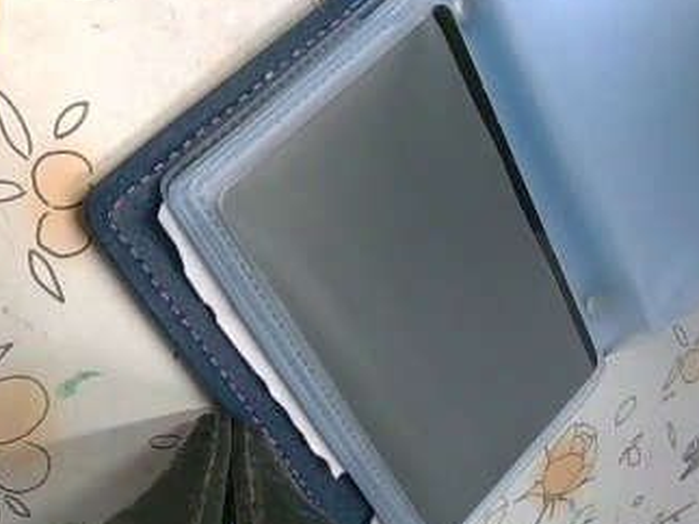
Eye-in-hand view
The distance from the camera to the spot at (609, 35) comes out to 17 cm.
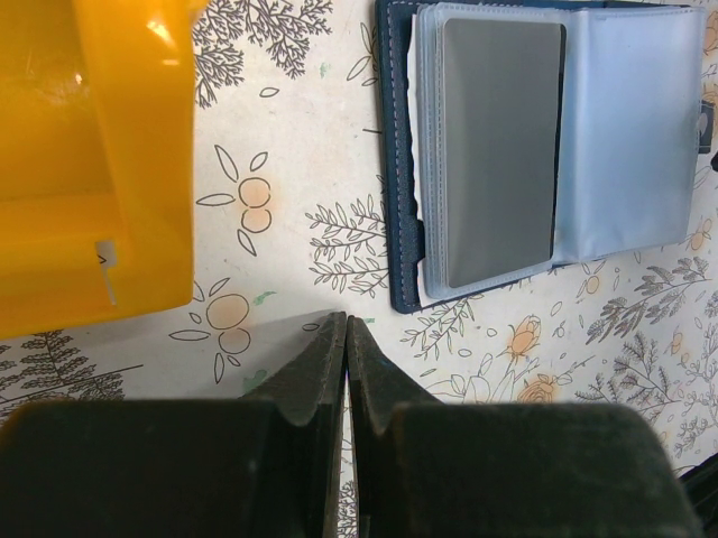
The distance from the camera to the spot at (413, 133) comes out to 14 cm.
